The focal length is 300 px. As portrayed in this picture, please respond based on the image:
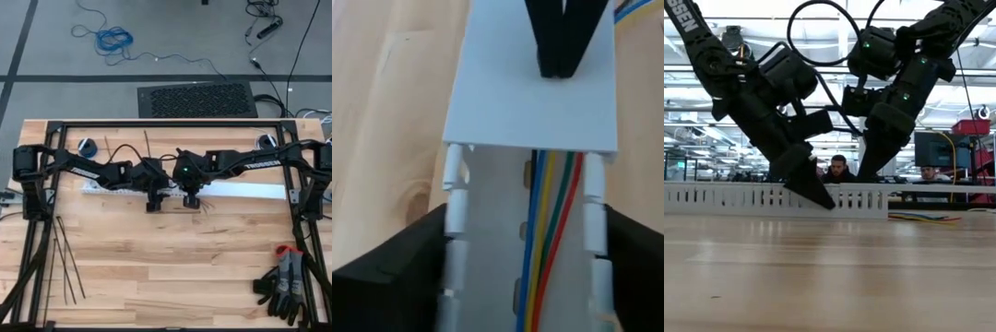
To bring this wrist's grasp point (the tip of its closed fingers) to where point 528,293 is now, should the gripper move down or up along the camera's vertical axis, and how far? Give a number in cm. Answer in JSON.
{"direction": "down", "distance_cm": 2.9}

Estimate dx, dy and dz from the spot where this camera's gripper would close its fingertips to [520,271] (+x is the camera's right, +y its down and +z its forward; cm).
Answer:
(-0.1, 2.1, 0.8)

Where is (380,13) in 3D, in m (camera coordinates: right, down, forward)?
(-0.072, -0.094, 0.183)

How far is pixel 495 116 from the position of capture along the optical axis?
0.331 ft

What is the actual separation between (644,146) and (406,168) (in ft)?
0.354

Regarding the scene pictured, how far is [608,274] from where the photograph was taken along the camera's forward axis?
87 mm

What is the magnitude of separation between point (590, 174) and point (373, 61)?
14.1cm

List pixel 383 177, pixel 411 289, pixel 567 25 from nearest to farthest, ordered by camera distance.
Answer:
pixel 411 289 < pixel 567 25 < pixel 383 177

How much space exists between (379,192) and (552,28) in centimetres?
10.3

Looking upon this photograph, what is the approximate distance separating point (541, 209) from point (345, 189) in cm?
9.4

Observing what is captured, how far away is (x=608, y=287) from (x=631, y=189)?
0.050 meters

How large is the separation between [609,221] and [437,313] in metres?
0.058

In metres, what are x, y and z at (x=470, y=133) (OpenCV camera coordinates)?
(-0.009, -0.011, 0.099)

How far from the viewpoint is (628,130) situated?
5.25 inches

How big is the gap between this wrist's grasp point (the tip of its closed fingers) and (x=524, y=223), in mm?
14

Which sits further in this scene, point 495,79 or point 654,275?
point 495,79

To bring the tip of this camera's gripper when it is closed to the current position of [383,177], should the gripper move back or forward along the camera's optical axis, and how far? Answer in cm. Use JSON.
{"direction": "forward", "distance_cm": 3.3}

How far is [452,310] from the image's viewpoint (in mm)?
85

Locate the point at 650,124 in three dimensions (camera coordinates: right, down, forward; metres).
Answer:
(0.068, -0.019, 0.132)

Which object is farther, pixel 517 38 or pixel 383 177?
pixel 383 177

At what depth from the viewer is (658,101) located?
13.6 cm

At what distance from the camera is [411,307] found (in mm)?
67

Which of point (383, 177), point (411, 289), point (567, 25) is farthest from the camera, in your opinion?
point (383, 177)

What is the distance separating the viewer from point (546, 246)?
11.8 cm

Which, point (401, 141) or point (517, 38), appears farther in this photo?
point (401, 141)

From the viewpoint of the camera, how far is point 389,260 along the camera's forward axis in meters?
0.064

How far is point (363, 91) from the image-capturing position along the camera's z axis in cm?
16.3
